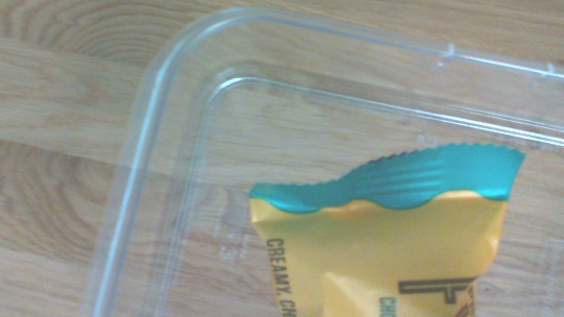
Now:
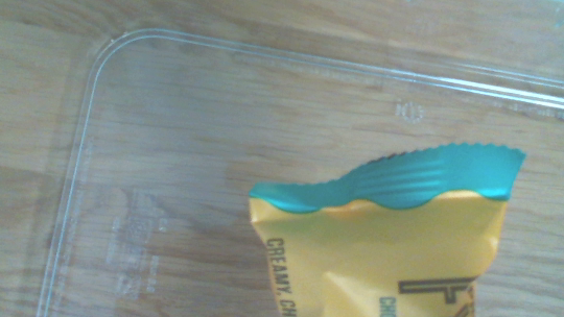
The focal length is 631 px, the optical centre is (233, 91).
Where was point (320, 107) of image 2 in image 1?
[365, 136]
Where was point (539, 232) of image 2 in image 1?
[518, 228]
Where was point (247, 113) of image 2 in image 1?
[313, 137]
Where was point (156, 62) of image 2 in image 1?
[250, 99]
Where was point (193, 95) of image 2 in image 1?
[276, 124]
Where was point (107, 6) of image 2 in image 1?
[217, 60]
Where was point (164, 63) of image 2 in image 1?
[256, 100]
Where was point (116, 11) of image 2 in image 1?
[223, 64]
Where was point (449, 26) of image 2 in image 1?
[458, 82]
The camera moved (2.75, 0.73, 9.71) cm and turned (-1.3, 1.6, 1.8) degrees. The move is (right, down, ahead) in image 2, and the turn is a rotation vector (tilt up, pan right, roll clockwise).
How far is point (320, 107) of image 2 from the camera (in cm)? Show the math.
Same point in image 1: (365, 136)
Lens distortion: small
With the camera's turn undone = (365, 136) rotated by (1.3, -1.6, -1.8) degrees = (348, 118)
Parallax in x = 348 - 320 = 28 px
Pixels from centre = 348 - 233 = 115 px
Depth = (focal length * move right - pixels from centre * move ahead) / parallax = (631 * 2.75 - 115 * 9.71) / 28 = (1735.25 - 1116.65) / 28 = 618.6 / 28 = 22.1 cm
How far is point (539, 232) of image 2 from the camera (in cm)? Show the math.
Same point in image 1: (518, 228)
Lens distortion: small
With the camera's turn undone = (518, 228) rotated by (1.3, -1.6, -1.8) degrees = (500, 203)
Parallax in x = 500 - 539 = -39 px
Pixels from centre = 500 - 233 = 267 px
Depth = (focal length * move right - pixels from centre * move ahead) / parallax = (631 * 2.75 - 267 * 9.71) / (-39) = (1735.25 - 2592.57) / (-39) = -857.32 / (-39) = 22.0 cm
